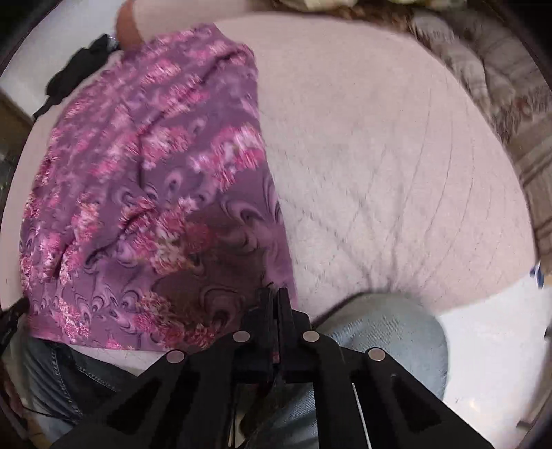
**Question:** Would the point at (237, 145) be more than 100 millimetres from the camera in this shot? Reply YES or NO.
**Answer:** YES.

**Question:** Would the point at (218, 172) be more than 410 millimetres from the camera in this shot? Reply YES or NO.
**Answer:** NO.

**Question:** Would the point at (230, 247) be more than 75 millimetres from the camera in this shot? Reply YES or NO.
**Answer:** YES.

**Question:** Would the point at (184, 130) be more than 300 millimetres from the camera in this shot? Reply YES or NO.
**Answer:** NO.

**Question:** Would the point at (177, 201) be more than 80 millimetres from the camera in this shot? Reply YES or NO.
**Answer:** YES.

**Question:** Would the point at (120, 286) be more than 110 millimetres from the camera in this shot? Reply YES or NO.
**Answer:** YES.

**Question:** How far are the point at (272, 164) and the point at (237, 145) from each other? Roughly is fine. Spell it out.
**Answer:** Thirty-five millimetres.

